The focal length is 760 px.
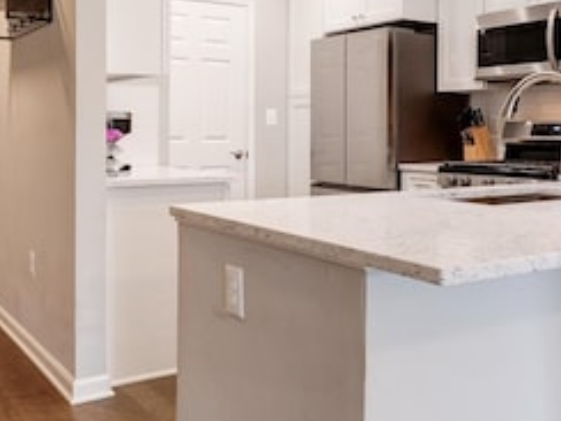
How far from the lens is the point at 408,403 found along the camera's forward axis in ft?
5.22

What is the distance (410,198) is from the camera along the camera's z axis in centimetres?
230

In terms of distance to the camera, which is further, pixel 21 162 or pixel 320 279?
pixel 21 162

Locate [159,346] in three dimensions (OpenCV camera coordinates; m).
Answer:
(-0.53, 0.58, 3.44)

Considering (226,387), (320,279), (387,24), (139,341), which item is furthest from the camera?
(387,24)

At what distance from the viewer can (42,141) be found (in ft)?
11.3

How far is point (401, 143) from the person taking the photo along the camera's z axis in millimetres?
4725

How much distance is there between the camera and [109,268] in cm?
325

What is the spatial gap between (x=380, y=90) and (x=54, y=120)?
7.14ft

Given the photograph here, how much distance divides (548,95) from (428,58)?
790mm

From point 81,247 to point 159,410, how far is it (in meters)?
0.70

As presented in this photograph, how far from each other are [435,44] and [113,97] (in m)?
2.10

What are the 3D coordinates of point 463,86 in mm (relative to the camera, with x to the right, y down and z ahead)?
(1149, -787, 4677)

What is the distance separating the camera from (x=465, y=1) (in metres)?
4.54

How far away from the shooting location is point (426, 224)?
5.69 ft

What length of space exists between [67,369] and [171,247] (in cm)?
65

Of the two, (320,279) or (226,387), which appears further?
(226,387)

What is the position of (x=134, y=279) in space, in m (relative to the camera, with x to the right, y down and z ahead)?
(-0.63, 0.29, 3.33)

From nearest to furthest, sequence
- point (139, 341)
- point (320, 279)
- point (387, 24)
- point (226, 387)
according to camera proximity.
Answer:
point (320, 279) → point (226, 387) → point (139, 341) → point (387, 24)

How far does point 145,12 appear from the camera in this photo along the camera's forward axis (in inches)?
131

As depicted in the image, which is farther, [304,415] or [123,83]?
[123,83]

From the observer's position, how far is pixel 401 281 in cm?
154

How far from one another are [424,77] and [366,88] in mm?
376
